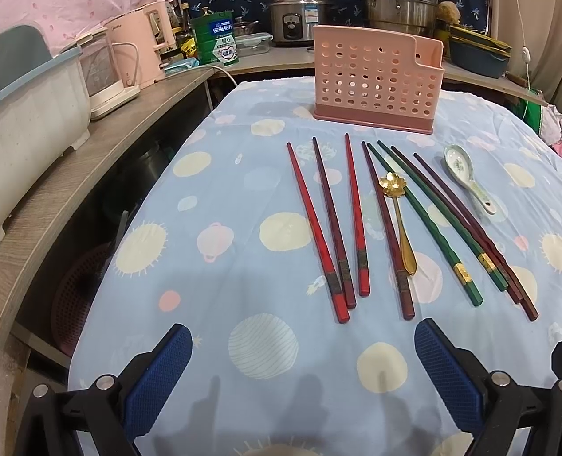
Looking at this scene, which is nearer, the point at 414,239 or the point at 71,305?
the point at 414,239

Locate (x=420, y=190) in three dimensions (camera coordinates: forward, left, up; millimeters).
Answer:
(260, -146, 42)

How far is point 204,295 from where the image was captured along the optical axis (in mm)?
201

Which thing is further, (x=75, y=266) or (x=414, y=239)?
(x=75, y=266)

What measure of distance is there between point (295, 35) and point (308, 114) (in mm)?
650

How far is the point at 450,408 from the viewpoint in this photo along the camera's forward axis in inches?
2.51

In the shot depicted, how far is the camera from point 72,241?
1.752 ft

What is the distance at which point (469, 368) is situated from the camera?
0.207 feet

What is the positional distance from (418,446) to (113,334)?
9.38 inches

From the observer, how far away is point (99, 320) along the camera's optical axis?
19.4 cm

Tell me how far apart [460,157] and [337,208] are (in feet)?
0.597

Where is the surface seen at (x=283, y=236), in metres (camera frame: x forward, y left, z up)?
(0.233, -0.002, -0.007)

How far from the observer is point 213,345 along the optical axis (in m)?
0.172

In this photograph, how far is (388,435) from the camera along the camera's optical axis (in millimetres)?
117

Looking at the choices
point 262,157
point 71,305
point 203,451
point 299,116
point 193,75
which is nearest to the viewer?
point 203,451

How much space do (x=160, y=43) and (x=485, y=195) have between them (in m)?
0.822

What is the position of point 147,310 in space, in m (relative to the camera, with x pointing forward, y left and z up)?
(0.197, 0.111, -0.065)

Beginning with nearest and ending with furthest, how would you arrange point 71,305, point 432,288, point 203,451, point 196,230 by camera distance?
point 203,451 < point 432,288 < point 196,230 < point 71,305

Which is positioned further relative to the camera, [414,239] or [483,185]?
[483,185]

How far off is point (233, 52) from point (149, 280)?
0.754 metres

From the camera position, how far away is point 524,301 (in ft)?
0.497

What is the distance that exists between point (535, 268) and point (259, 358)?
0.261m

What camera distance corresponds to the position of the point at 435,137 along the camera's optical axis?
332 mm
